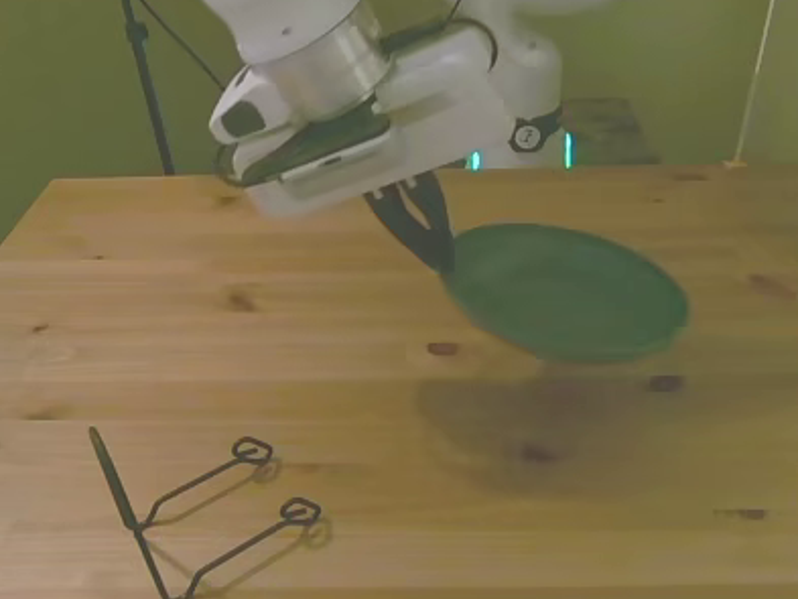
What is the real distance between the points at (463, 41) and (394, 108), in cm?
6.3
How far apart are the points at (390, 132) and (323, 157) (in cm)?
5.3
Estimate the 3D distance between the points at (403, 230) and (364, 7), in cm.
17.4
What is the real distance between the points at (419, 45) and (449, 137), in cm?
6.4
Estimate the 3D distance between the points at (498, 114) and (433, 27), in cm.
7.0
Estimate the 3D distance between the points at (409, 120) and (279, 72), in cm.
9.3
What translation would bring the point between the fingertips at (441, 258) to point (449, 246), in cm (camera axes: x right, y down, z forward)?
0.6, -1.0, -1.0
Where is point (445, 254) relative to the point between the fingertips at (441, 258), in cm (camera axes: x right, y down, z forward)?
0.2, -0.4, -1.8
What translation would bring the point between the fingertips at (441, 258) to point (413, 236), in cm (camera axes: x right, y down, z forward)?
-2.3, -1.8, -2.7
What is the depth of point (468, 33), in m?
0.491
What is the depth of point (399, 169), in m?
0.547
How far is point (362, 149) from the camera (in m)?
0.539
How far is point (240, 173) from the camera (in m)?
0.558
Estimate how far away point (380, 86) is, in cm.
50.6
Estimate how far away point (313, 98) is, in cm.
48.7
